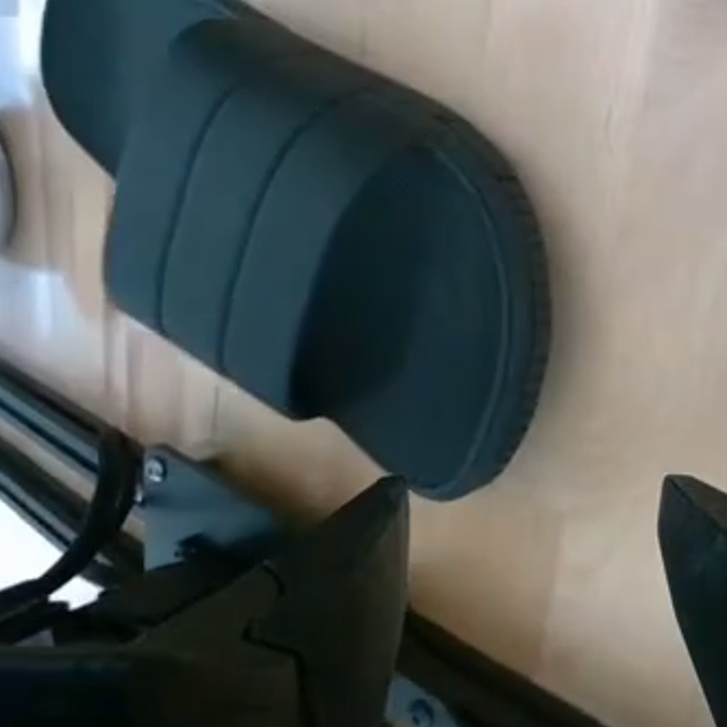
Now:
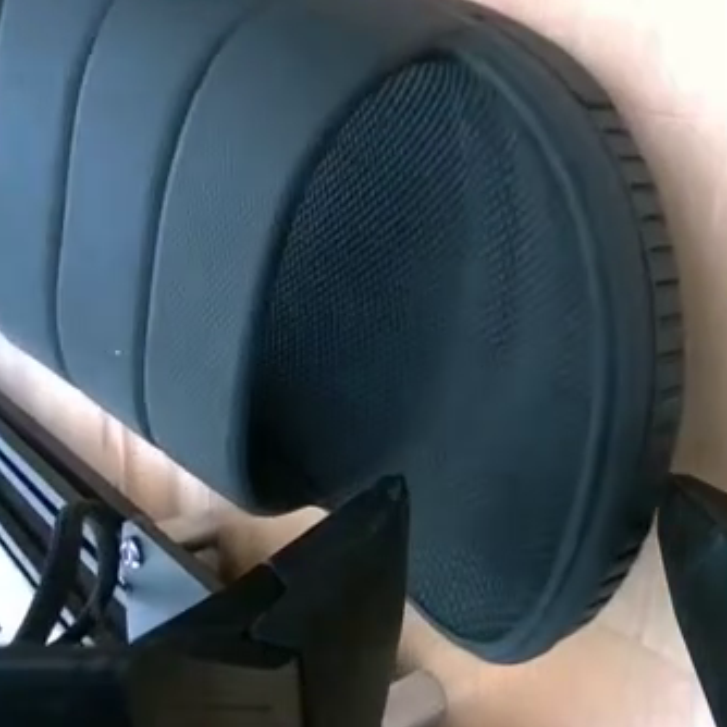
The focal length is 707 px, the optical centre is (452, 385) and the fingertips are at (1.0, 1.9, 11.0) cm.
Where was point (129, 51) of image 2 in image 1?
[236, 131]
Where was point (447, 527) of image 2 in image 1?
[414, 425]
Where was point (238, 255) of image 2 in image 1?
[299, 265]
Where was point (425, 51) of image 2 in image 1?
[412, 146]
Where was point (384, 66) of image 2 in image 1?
[390, 157]
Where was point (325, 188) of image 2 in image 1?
[350, 226]
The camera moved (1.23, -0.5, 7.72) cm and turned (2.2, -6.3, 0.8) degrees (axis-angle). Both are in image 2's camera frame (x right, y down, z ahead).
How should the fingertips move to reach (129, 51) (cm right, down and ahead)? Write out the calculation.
In image 1: (236, 131)
Lens distortion: small
Corrected for the turn = (236, 131) rotated by (-2.2, 6.3, -0.8) degrees = (318, 170)
Shift in x = 318 - 129 = 189 px
Pixels from centre = 318 - 452 = -134 px
Depth = (focal length * move right - pixels from centre * move ahead) / shift = (707 * 1.23 - (-134) * 7.72) / 189 = (869.61 - (-1034.48)) / 189 = 1904.09 / 189 = 10.1 cm
Right of the camera = (x - centre x) * depth / focal length = (129 - 452) * 10.1 / 707 = -4.6 cm
Down from the camera = (y - centre y) * depth / focal length = (51 - 385) * 10.1 / 707 = -4.8 cm
From the fingertips = (right, down, depth) - fingertips = (-4.6, -4.8, 10.1) - (1.0, 1.9, 11.0) = (-5.6, -6.7, -0.9) cm
Would closing now pinch that exact spot? no
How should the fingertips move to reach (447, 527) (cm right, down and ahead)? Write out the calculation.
In image 1: (414, 425)
Lens distortion: small
Corrected for the turn = (414, 425) rotated by (-2.2, 6.3, -0.8) degrees = (493, 452)
Shift in y = 452 - 527 = -75 px
Pixels from centre = 452 - 385 = 67 px
Depth = (focal length * move down - pixels from centre * move ahead) / shift = (707 * (-0.5) - 67 * 7.72) / (-75) = (-353.5 - 517.24) / (-75) = -870.74 / (-75) = 11.6 cm
Right of the camera = (x - centre x) * depth / focal length = (447 - 452) * 11.6 / 707 = -0.1 cm
Down from the camera = (y - centre y) * depth / focal length = (527 - 385) * 11.6 / 707 = 2.3 cm
From the fingertips = (right, down, depth) - fingertips = (-0.1, 2.3, 11.6) - (1.0, 1.9, 11.0) = (-1.1, 0.4, 0.6) cm
Would closing now pinch that exact spot? yes
